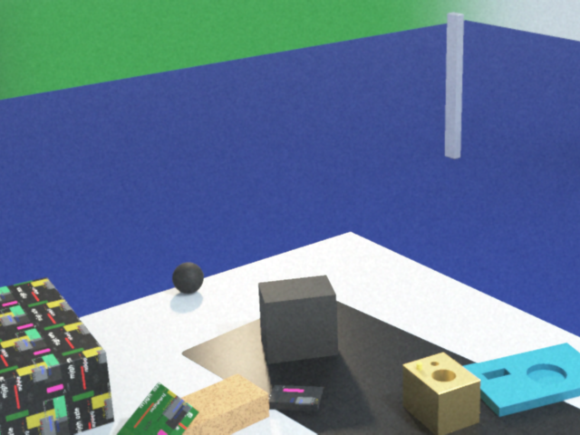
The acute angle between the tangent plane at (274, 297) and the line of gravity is 88°.
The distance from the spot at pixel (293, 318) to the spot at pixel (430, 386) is 21 cm.
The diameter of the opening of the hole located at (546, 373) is 5 cm.
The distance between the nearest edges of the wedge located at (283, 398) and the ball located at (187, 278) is 26 cm.
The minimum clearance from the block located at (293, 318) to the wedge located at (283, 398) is 5 cm.
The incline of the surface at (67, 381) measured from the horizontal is 90°.
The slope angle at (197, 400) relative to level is 0°.
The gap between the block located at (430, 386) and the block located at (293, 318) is 14 cm.
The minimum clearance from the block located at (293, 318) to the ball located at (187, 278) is 16 cm.
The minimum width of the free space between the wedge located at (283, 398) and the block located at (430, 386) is 9 cm.
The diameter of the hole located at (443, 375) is 3 cm.
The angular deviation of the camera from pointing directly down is 69°.
